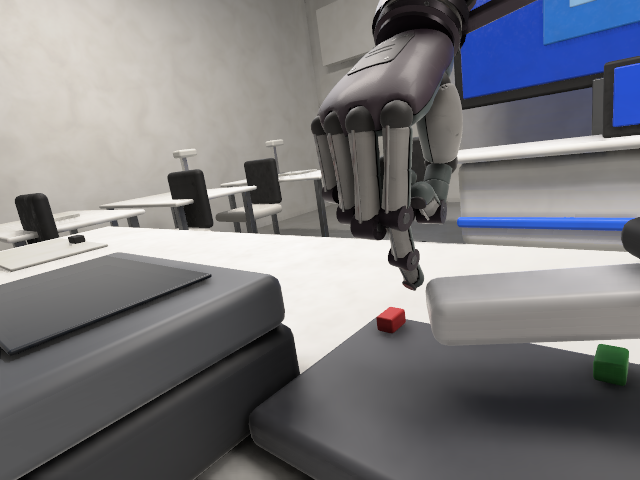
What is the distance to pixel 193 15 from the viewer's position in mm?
4521

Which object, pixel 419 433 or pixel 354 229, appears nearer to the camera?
pixel 419 433

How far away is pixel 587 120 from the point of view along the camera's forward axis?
13.336ft

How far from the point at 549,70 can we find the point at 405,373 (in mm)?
4133

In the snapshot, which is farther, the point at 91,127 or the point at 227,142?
the point at 227,142

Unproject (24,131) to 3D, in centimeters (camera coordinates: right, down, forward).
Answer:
(-255.1, -93.7, 337.1)

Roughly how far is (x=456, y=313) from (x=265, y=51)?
19.156 feet

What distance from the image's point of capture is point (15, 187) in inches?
131.50

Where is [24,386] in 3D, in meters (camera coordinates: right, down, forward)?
(-0.122, 0.061, 0.162)

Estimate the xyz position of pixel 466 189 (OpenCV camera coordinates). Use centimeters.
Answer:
(106.3, -36.7, 283.4)

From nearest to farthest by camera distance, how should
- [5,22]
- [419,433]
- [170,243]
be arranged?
[419,433] → [170,243] → [5,22]

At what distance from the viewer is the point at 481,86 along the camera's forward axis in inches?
153.09

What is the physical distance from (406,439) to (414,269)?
9.5 centimetres

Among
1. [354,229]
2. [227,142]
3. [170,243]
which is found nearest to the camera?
[354,229]

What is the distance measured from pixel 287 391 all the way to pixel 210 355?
0.203 feet

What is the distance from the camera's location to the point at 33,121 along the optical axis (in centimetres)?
341.6

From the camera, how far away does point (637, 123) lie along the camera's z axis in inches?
84.98

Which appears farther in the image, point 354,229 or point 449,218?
point 449,218

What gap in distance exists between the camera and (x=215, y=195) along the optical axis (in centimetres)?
275.7

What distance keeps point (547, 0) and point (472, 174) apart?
6.262ft

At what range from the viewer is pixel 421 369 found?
258 mm

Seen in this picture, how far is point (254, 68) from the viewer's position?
5223 mm

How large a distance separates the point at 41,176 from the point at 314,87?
401.5 centimetres
